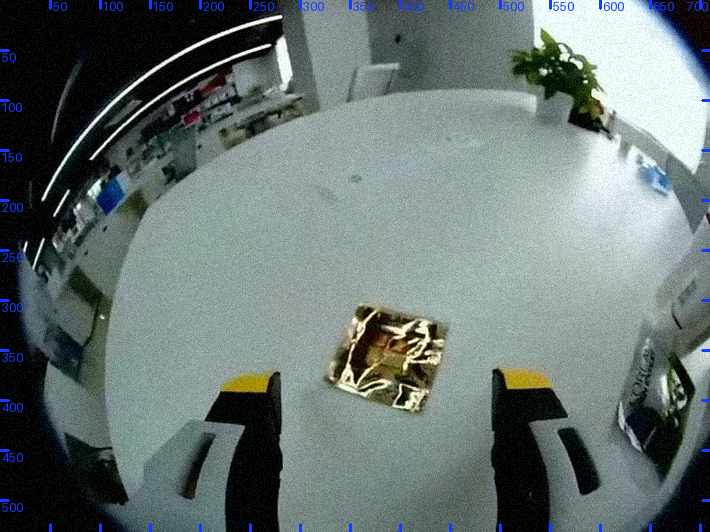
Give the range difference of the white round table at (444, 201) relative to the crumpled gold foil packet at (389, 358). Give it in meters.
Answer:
0.095 m
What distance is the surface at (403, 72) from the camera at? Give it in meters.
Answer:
1.990 m
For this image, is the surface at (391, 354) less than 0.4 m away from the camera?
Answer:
yes
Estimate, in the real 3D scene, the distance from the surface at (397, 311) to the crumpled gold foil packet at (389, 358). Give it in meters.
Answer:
0.034 m
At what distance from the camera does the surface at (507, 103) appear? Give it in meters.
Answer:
0.663 m
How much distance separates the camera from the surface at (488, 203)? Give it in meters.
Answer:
0.229 m
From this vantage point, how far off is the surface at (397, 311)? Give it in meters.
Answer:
0.163 m
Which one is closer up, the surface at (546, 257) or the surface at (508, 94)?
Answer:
the surface at (546, 257)
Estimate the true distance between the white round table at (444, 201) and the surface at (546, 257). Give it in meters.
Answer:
0.121 m
